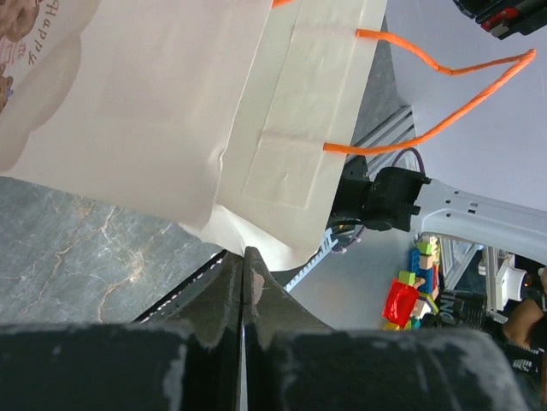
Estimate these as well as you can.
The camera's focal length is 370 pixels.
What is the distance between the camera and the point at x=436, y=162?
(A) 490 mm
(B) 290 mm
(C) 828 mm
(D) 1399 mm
C
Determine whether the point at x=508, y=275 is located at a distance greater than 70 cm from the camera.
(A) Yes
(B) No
A
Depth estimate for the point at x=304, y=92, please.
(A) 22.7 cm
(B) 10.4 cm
A
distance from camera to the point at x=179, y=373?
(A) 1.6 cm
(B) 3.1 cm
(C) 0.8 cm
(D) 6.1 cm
B
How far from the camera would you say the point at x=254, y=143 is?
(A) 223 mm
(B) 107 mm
A
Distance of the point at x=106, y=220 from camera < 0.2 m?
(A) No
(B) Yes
A
